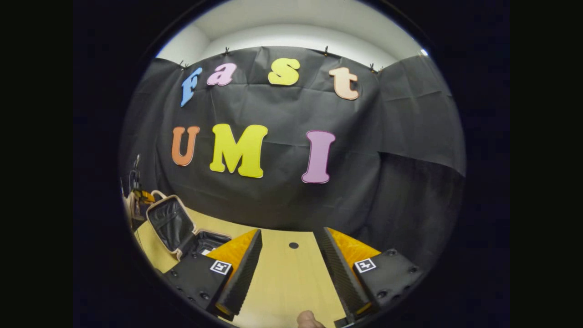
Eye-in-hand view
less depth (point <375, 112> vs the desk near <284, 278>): The desk near <284, 278>
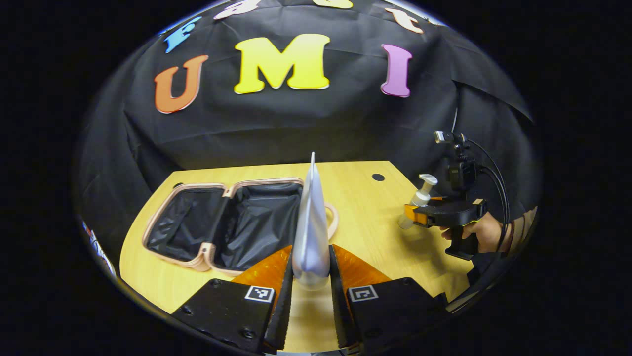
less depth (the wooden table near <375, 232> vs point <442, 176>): The wooden table near <375, 232>
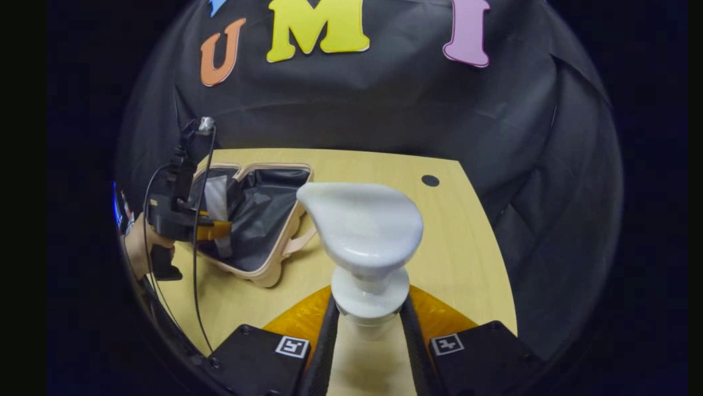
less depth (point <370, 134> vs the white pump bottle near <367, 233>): The white pump bottle near <367, 233>
